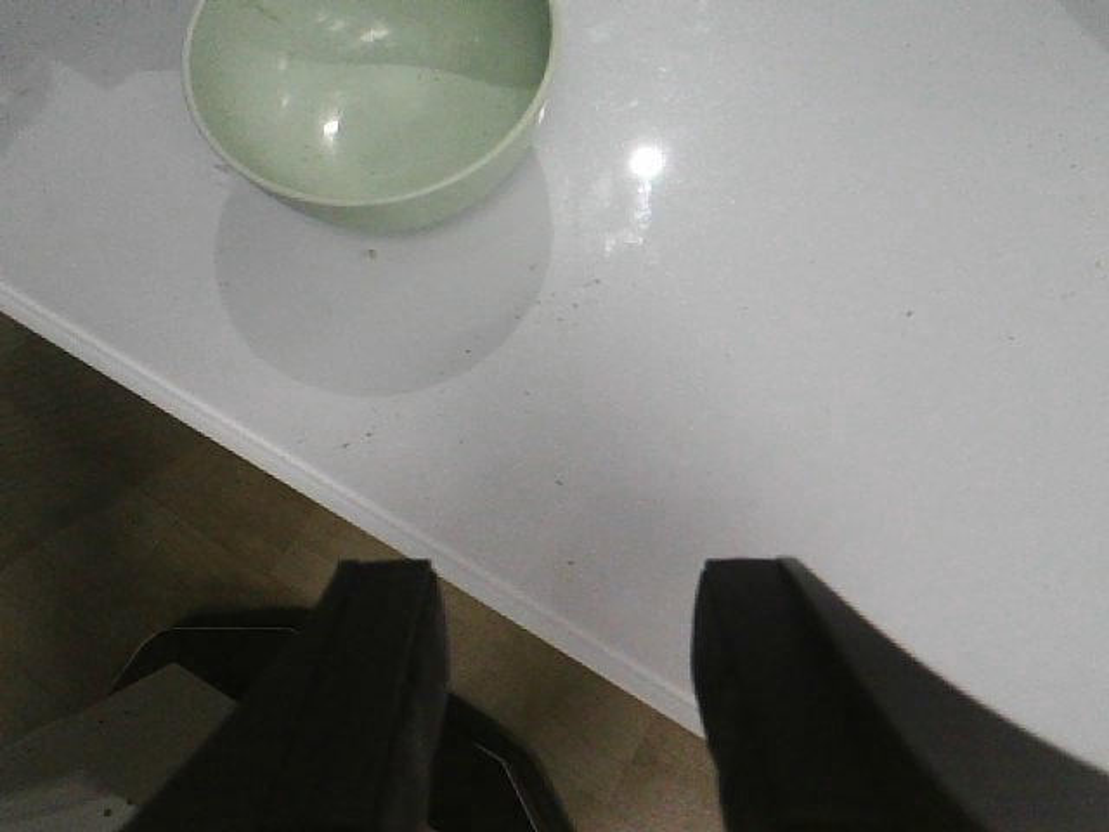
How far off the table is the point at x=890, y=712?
0.224 metres

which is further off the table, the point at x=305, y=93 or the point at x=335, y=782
the point at x=335, y=782

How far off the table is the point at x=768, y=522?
0.000 metres

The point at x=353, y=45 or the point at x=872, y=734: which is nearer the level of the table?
the point at x=353, y=45

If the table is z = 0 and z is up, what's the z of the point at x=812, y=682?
0.213 metres

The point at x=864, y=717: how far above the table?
0.220 metres

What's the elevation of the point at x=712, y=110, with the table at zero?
0.000 metres

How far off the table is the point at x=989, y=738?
0.226 metres

